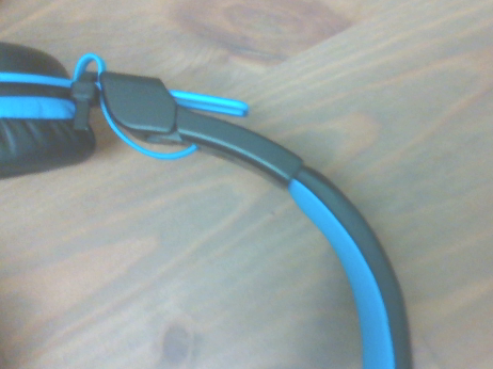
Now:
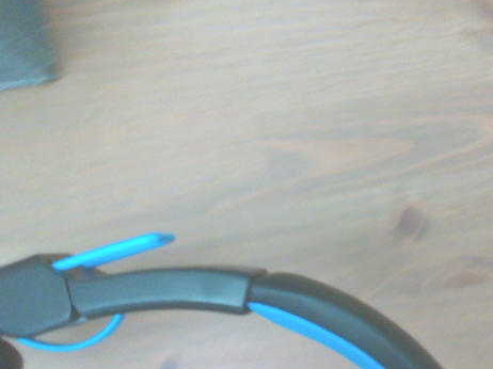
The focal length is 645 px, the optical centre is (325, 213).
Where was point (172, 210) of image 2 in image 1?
out of view
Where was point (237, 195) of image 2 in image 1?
out of view
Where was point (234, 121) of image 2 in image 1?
out of view
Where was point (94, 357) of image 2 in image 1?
out of view
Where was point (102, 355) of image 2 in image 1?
out of view
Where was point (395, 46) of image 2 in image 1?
hidden
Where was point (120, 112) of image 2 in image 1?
out of view
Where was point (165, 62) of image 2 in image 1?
out of view
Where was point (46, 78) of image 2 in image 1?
out of view
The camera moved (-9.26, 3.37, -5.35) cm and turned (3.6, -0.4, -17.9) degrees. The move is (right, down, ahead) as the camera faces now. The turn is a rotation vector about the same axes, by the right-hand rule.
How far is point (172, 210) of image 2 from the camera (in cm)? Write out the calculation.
Same point in image 1: out of view, so can't triangulate
Depth by eye ≈ 25.6 cm
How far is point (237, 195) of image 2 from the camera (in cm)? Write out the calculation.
Same point in image 1: out of view, so can't triangulate
Depth by eye ≈ 25.7 cm
